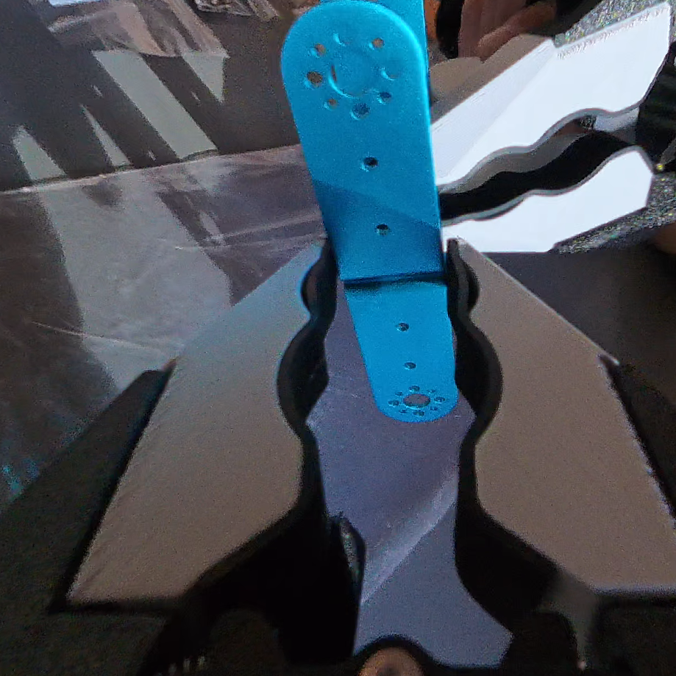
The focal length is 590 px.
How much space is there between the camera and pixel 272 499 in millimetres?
75

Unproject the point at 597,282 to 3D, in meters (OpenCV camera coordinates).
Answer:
(0.178, -0.039, 0.383)

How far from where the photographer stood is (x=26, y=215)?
20.3 centimetres

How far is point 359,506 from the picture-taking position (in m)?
0.213

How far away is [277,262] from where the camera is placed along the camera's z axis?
0.813ft

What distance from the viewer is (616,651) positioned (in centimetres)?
6.0

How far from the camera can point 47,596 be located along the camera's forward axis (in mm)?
68

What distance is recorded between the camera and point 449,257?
130 millimetres

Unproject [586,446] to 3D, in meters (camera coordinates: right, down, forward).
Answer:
(0.034, 0.014, 0.078)

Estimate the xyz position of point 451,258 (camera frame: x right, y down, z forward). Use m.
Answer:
(0.025, -0.018, 0.124)

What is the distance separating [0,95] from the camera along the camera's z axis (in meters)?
0.219

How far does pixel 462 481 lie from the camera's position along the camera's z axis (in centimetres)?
7.5
